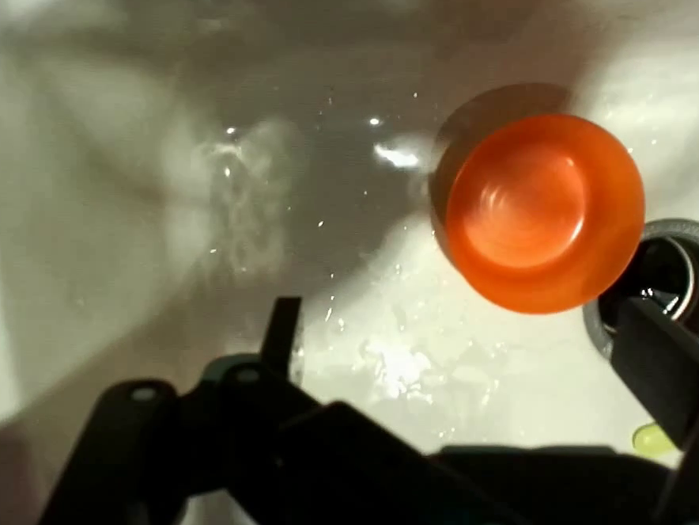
the orange bowl distance from lens = 38.2cm
the surface at (386, 85) minus the surface at (651, 357) depth = 23.0cm
the surface at (218, 193) depth (from camera) = 38.6cm
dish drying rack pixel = no dish drying rack visible
